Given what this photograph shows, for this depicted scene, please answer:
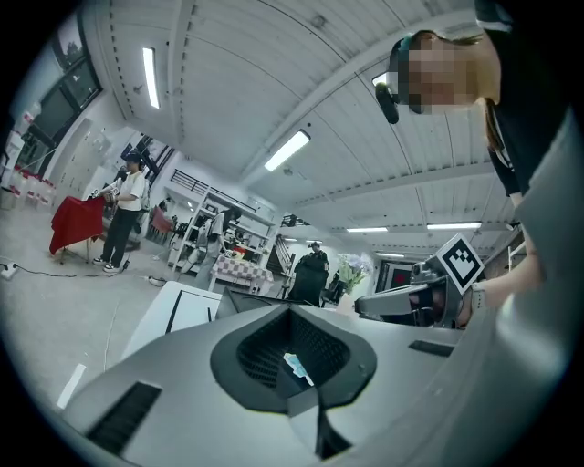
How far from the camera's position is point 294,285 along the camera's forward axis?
82.00 inches

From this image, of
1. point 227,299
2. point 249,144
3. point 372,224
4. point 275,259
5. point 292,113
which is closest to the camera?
point 227,299

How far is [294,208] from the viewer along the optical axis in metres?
4.378

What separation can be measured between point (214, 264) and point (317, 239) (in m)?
3.944

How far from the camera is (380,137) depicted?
60.73 inches

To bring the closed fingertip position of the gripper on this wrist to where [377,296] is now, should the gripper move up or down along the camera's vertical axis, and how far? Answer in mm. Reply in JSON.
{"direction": "down", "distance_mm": 40}

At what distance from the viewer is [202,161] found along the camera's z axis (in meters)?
3.442

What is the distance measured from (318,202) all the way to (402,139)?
2.485 m

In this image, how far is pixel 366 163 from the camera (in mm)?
2109

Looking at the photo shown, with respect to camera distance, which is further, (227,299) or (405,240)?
(405,240)

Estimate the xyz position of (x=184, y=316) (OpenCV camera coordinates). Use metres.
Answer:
(-0.220, 0.171, 0.214)

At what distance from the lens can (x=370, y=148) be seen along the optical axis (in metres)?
1.780

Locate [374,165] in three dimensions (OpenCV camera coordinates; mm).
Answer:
(1432, -1174, 2067)

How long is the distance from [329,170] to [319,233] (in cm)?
272.1

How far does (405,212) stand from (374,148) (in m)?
2.061

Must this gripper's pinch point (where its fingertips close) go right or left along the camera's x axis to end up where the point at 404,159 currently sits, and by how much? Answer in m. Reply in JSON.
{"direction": "right", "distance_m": 1.760}

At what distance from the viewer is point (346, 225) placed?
487.3cm

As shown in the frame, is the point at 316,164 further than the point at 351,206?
No

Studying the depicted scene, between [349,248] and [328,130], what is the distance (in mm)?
4289

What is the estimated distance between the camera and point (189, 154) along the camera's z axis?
3.015 metres

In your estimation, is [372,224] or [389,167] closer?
[389,167]

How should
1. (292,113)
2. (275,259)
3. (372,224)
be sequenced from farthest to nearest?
(275,259)
(372,224)
(292,113)

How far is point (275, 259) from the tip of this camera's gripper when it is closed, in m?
5.057

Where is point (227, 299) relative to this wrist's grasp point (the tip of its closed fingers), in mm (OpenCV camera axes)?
(-132, 76, 126)

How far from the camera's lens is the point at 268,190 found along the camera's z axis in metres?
4.211

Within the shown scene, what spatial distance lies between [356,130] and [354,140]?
0.609ft

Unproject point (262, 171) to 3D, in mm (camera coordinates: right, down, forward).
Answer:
(-769, -1574, 3306)
